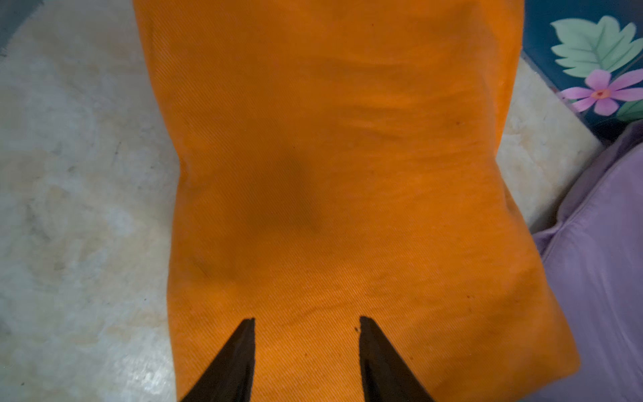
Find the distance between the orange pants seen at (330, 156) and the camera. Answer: 13.1 cm
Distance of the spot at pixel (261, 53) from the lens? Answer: 12.7 cm
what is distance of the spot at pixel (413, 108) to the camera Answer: 14.7 cm
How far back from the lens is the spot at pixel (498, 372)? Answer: 13.8 cm
